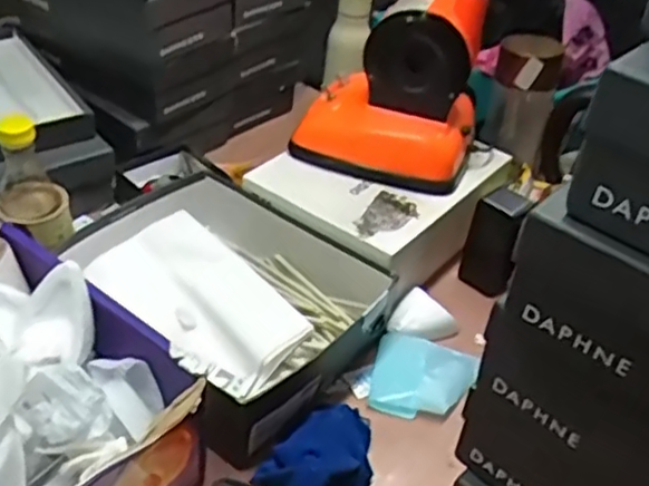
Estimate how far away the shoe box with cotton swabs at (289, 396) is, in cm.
86.8
